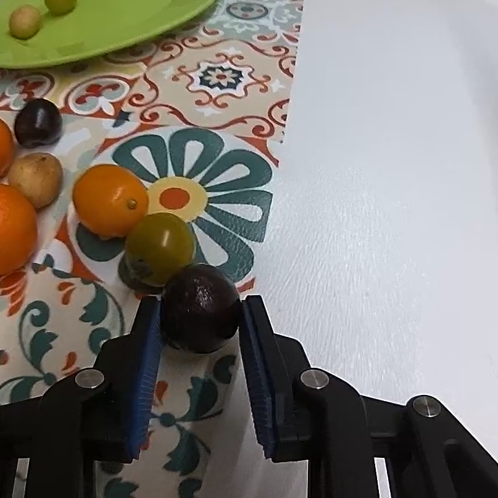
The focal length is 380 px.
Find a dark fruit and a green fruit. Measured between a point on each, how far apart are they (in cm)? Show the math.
Dark fruit: pixel (200, 301), depth ≈ 11.1 cm
Green fruit: pixel (158, 245), depth ≈ 13.6 cm
Difference across the image ≈ 2.0 cm
Depth difference = 13.6 - 11.1 = 2.5 cm
Total distance = sqrt(difference across the image^2 + depth difference^2) = sqrt(2.0^2 + 2.5^2) = 3.2 cm
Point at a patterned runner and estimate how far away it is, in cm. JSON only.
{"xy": [189, 108], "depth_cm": 20.9}
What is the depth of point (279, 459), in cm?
6.5
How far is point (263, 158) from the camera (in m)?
0.185
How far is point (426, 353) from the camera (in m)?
0.126
